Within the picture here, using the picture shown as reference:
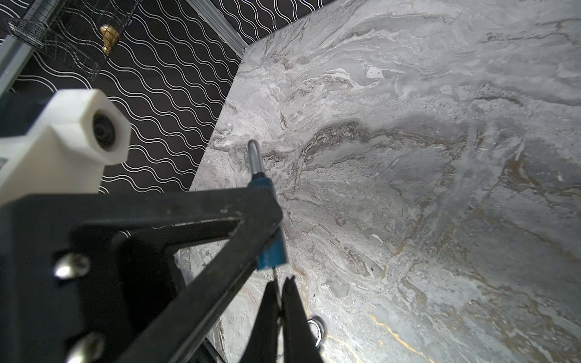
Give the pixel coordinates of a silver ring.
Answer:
[317, 326]

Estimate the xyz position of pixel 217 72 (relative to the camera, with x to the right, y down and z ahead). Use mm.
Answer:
(-217, -333, 696)

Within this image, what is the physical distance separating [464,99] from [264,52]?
0.514 metres

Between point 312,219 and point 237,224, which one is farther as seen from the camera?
point 312,219

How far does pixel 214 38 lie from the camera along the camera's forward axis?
0.679m

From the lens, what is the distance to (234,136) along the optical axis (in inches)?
21.16

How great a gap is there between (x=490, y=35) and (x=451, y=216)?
217 millimetres

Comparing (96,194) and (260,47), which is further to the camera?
(260,47)

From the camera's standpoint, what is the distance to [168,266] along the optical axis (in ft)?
0.345

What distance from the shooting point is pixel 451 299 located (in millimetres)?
192

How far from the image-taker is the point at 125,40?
509mm

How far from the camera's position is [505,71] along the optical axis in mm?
226

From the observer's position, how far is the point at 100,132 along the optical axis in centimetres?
11.1

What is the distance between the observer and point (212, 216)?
0.242ft

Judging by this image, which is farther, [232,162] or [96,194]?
[232,162]

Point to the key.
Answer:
(275,273)

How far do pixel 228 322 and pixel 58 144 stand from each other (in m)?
0.345

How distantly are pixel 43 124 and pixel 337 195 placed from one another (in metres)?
0.287

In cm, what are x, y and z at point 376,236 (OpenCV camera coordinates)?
(11.9, 6.9, 24.9)
